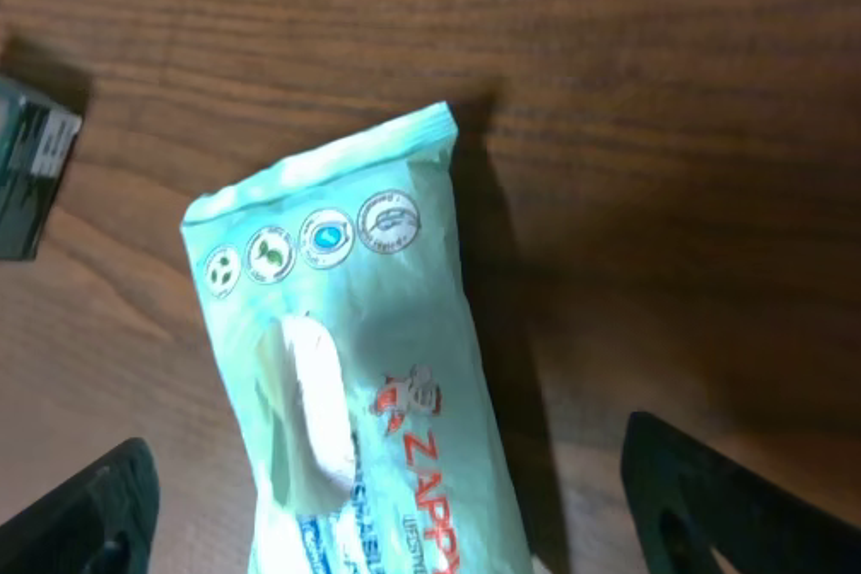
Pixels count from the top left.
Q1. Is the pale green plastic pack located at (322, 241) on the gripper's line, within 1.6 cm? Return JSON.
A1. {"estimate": false}

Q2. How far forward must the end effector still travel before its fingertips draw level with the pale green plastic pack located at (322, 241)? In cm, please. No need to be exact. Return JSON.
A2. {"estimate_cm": 4}

